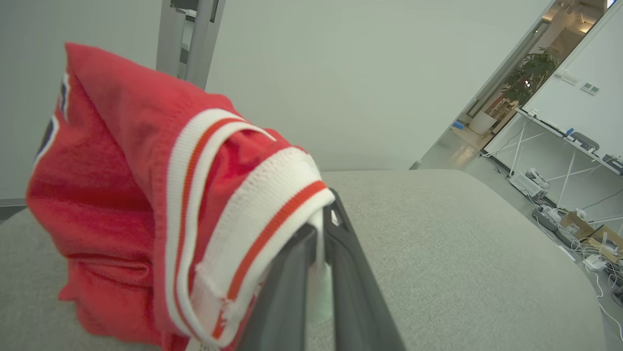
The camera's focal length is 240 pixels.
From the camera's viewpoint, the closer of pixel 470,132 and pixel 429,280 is pixel 429,280.
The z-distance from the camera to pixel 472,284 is 0.32 m.
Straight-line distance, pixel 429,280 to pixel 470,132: 4.54 m.
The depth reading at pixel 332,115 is 0.66 m.
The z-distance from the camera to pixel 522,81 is 3.44 m.
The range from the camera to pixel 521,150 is 2.92 m.
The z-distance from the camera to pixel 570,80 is 2.51 m.
